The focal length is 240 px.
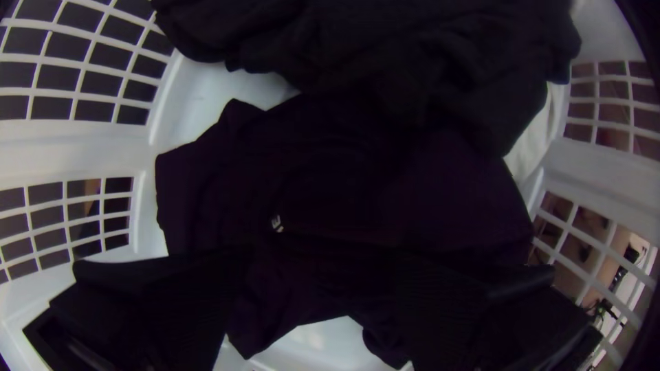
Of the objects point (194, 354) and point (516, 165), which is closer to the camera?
point (194, 354)

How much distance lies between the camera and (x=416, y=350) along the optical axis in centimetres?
7.3

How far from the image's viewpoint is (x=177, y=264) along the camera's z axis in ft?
0.20

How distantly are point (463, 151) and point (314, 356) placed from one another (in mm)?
218

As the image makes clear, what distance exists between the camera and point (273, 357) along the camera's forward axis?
19.8 cm

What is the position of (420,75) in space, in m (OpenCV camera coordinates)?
(0.046, -0.049, 0.085)

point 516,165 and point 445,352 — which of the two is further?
point 516,165

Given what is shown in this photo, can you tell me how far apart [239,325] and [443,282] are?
0.566 feet

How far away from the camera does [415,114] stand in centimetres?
9.9

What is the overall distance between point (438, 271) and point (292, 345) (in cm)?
19.1

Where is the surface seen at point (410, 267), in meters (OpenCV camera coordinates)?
(0.037, 0.030, 0.082)

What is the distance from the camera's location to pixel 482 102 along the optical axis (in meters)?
0.08

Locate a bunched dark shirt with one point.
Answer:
(205, 185)

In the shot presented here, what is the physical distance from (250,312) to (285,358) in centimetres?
8.0

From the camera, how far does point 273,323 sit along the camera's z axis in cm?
17.2

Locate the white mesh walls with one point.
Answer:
[75,152]

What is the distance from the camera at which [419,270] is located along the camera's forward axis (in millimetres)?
76

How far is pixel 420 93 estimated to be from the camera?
0.297 ft
